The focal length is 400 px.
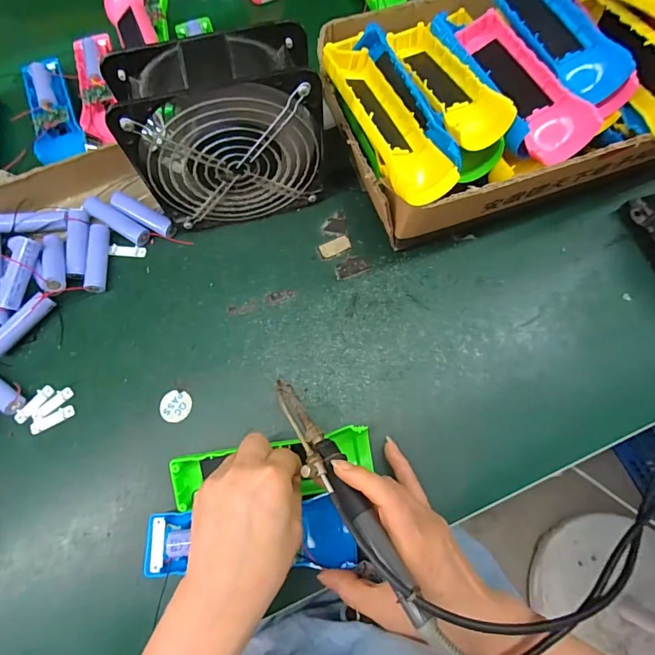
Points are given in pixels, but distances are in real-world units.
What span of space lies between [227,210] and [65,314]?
0.181 metres

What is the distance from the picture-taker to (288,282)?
1.261 ft

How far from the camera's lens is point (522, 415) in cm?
34.2

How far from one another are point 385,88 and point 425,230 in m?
0.121

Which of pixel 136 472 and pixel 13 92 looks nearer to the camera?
pixel 136 472

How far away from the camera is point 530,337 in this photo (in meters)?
0.362

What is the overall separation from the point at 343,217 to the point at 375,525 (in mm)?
278

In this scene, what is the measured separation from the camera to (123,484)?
1.098 feet

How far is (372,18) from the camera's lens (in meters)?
0.376

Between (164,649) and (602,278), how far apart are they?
441mm

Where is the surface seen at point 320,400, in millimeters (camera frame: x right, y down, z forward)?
(-6, 64, 350)

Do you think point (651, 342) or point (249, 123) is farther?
point (651, 342)

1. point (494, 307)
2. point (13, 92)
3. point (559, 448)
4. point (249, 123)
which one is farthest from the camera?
point (13, 92)

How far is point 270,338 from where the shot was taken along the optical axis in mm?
369

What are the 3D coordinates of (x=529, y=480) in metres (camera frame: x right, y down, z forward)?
(0.163, 0.123, 0.325)

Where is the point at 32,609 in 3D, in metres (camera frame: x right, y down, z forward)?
(-0.225, 0.215, 0.309)

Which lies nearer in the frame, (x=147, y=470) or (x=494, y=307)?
(x=147, y=470)

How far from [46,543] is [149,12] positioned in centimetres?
54.9

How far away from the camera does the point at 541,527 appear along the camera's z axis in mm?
953

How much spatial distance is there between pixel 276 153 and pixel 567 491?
3.338ft

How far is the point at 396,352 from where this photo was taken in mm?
362

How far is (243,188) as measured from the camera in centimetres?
35.5

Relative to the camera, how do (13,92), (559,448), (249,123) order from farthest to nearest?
(13,92), (559,448), (249,123)
